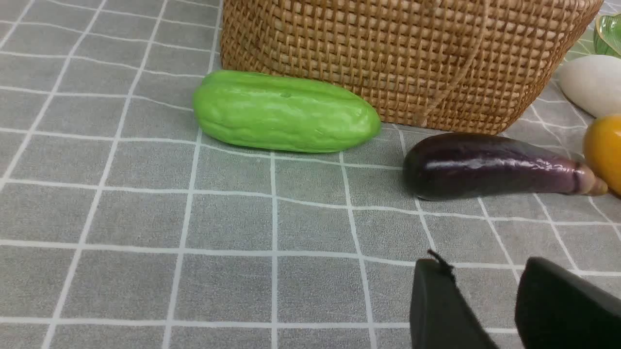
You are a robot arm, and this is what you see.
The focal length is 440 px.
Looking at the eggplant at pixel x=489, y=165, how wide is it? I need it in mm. 39 millimeters
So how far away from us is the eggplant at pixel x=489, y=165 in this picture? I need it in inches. 11.1 inches
